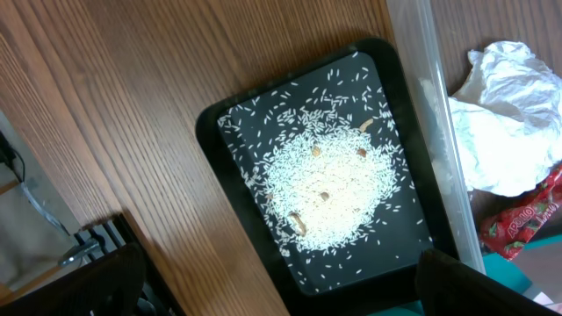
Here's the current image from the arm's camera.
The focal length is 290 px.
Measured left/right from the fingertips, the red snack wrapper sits 22.2 cm right.
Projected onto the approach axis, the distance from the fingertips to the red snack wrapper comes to 14.9 cm.
